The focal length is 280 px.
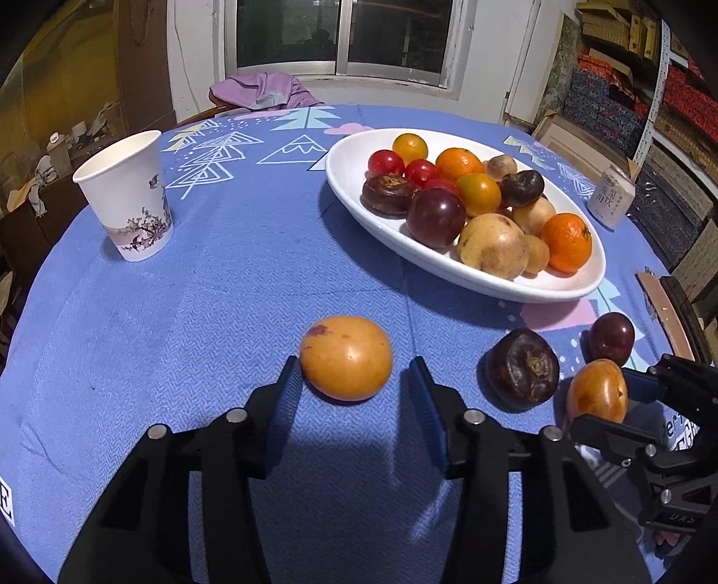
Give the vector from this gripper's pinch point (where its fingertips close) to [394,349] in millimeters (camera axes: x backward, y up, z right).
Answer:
(-8, 8, 21)

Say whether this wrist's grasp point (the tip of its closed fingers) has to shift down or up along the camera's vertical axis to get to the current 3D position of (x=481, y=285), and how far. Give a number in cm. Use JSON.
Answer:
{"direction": "up", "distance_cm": 4.0}

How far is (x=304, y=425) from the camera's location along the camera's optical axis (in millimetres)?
109

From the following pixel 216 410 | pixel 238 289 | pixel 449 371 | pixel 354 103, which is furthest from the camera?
pixel 354 103

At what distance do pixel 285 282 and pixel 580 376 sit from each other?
178 mm

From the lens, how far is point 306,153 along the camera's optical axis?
0.28 metres

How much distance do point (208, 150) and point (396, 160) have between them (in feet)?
0.83

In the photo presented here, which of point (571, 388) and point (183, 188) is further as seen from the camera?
point (183, 188)

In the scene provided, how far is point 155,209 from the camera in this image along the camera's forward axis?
15.1 centimetres

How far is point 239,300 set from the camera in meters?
0.15

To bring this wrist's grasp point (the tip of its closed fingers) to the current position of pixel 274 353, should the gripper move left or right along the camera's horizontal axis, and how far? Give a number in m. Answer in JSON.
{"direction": "left", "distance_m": 0.039}

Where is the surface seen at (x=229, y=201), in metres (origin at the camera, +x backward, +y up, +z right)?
(-0.214, 0.083, -0.110)

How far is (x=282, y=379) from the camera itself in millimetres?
99

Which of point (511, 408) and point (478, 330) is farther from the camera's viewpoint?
point (478, 330)

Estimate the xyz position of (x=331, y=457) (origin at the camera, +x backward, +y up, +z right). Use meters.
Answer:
(-0.102, -0.068, -0.010)

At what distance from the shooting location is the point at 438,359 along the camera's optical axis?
136 millimetres

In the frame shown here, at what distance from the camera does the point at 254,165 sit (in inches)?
10.27

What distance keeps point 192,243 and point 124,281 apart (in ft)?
0.20

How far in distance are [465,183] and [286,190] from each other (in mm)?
151

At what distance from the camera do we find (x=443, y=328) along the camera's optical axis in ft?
0.48

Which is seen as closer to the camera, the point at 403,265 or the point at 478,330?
the point at 478,330

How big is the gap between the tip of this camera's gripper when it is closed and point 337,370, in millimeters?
28

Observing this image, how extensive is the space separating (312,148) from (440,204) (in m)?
0.21

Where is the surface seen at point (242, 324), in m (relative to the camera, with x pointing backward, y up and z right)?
(-0.139, -0.015, -0.060)

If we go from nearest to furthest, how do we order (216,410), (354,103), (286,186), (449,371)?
(216,410) < (449,371) < (286,186) < (354,103)

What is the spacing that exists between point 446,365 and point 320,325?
0.07 meters

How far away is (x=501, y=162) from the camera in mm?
227
